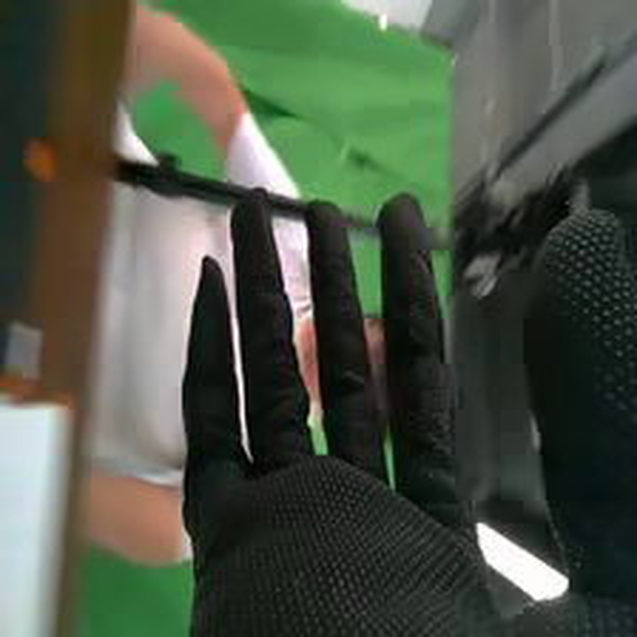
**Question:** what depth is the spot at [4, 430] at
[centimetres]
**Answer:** Somewhere near 26.1 centimetres.

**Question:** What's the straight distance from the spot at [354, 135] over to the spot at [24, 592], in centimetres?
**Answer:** roughly 143.8 centimetres

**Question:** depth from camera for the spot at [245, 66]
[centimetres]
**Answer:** It's roughly 144.0 centimetres from the lens.

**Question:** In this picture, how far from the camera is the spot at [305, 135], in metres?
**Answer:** Roughly 1.462 metres.

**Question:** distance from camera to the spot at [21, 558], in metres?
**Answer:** It's roughly 0.287 metres from the lens.

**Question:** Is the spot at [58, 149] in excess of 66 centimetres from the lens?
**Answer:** No

